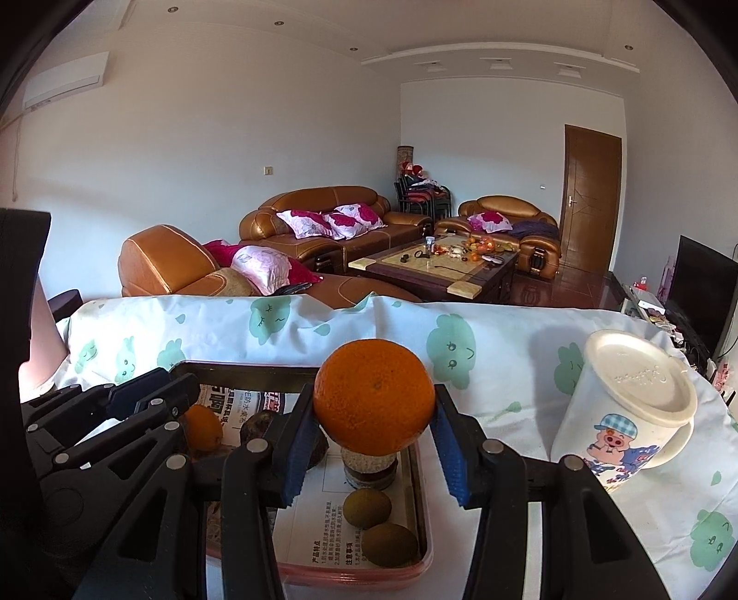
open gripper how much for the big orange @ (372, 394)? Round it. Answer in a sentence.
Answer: The estimated width of the big orange @ (372, 394) is 4 cm.
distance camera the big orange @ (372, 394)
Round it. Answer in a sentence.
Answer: The estimated depth of the big orange @ (372, 394) from the camera is 9 cm.
